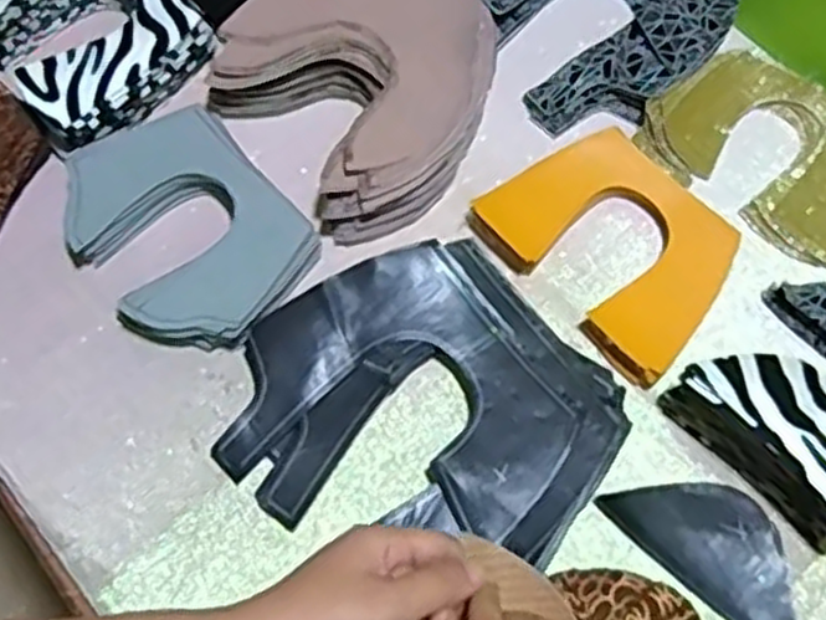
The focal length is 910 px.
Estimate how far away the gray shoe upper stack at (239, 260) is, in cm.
58.2
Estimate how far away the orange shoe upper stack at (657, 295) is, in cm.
60.5
